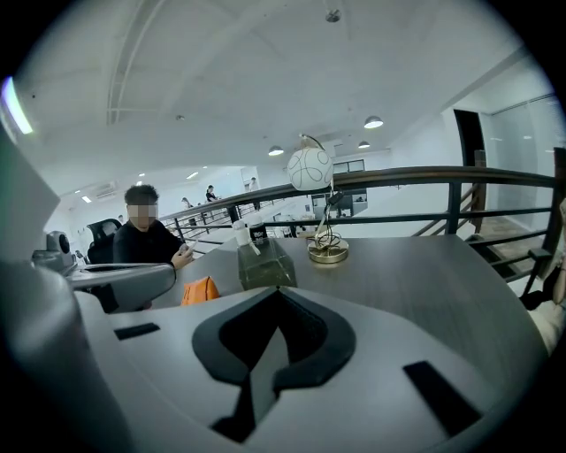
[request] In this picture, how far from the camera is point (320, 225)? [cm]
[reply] 42.4 cm
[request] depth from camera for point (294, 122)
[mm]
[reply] 3736 mm
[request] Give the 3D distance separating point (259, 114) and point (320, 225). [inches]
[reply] 164.2 in
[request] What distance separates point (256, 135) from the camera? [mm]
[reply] 4140 mm
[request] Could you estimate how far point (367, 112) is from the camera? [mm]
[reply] 3023 mm
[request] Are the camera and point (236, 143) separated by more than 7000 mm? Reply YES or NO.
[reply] NO
